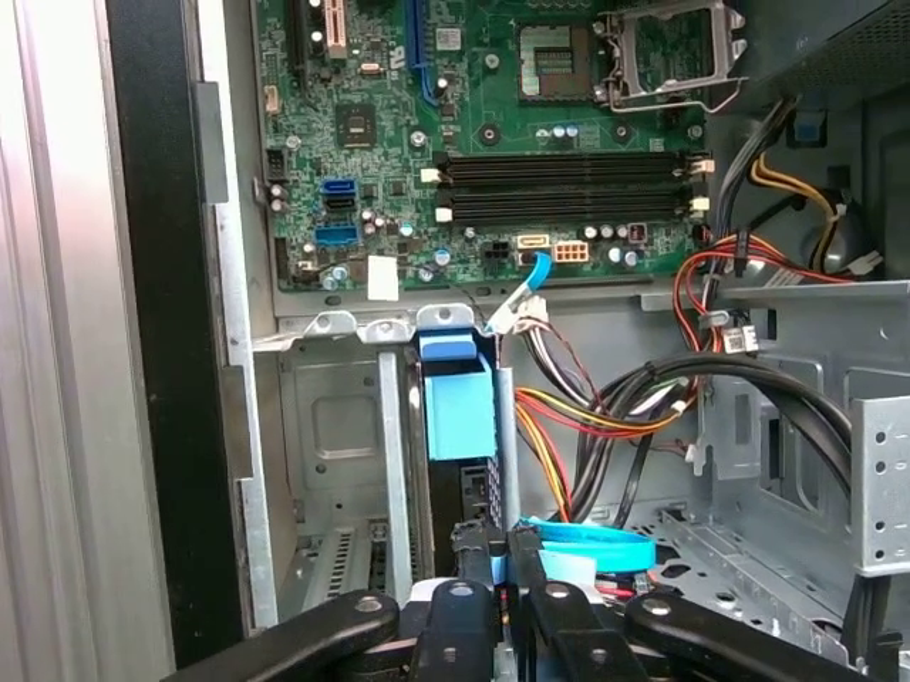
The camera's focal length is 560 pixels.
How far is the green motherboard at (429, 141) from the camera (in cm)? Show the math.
Physical size ~ 24.2 cm
Edges: (266, 146), (701, 135)
Apparent size = sqrt((701 - 266)**2 + (146 - 135)**2) = 435 px
Distance = focal length * physical size / apparent size = 560 * 24.2 / 435 = 31.2 cm
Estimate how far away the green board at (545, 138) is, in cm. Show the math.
Physical size ~ 24.1 cm
Edges: (267, 146), (699, 135)
Apparent size = sqrt((699 - 267)**2 + (146 - 135)**2) = 432 px
Distance = focal length * physical size / apparent size = 560 * 24.1 / 432 = 31.2 cm
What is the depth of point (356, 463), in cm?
32.9
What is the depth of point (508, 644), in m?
0.134
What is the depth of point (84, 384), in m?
0.312
